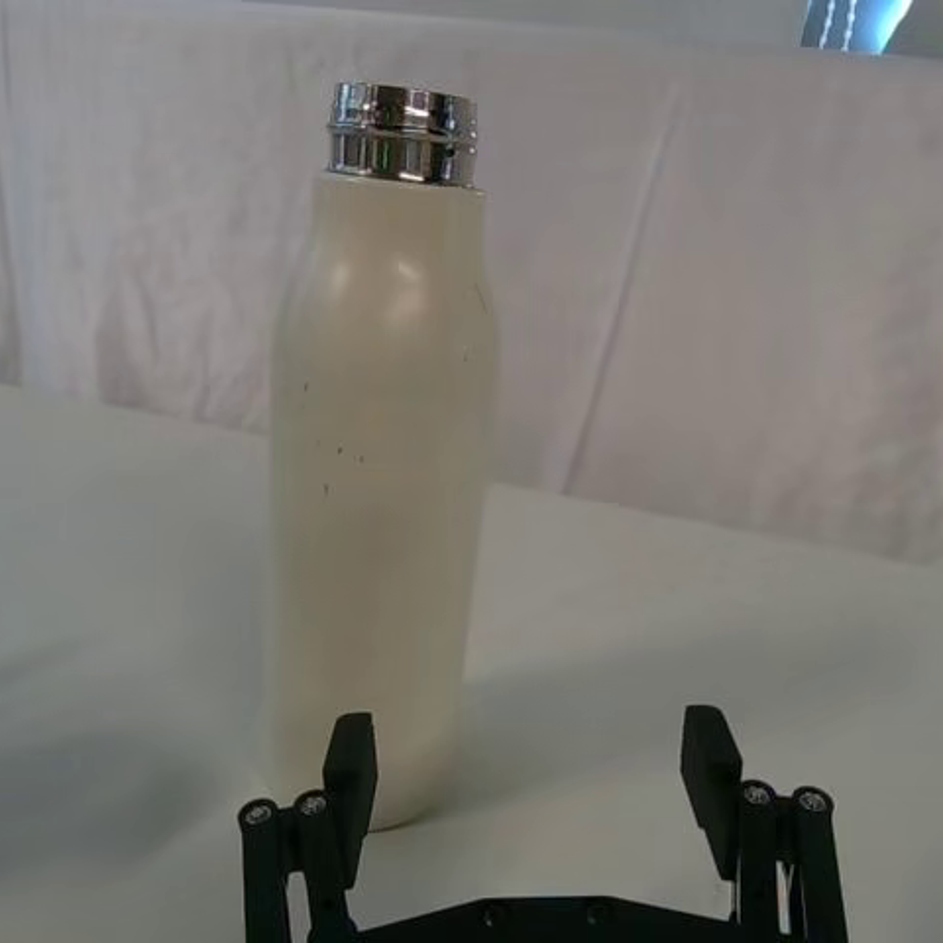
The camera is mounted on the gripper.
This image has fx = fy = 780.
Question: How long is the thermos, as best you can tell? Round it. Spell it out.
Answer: twenty-two centimetres

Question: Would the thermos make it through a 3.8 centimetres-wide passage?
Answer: nope

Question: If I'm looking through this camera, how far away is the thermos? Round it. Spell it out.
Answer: twenty-one centimetres

